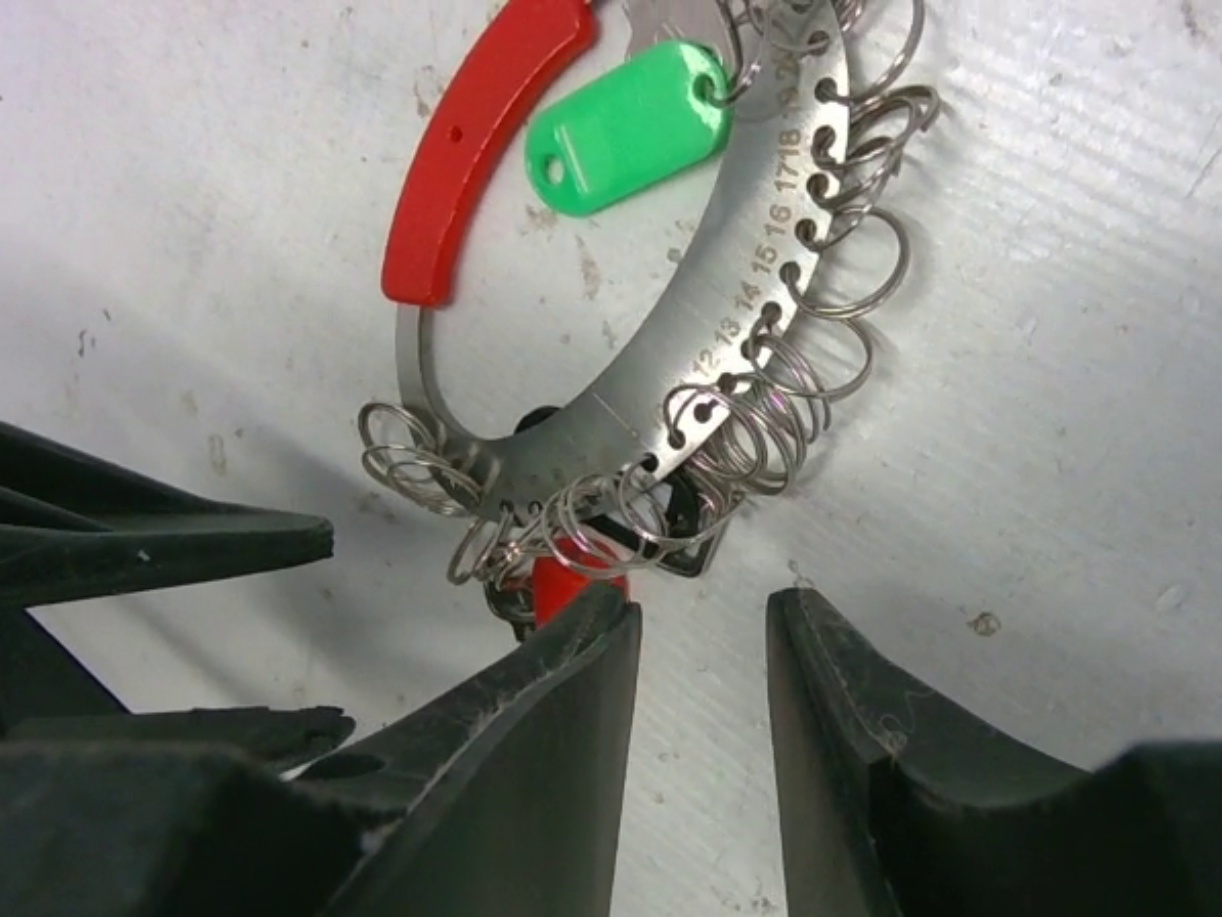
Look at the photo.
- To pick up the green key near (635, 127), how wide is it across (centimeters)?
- 2.2 cm
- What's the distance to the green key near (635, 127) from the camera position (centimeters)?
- 17.3 cm
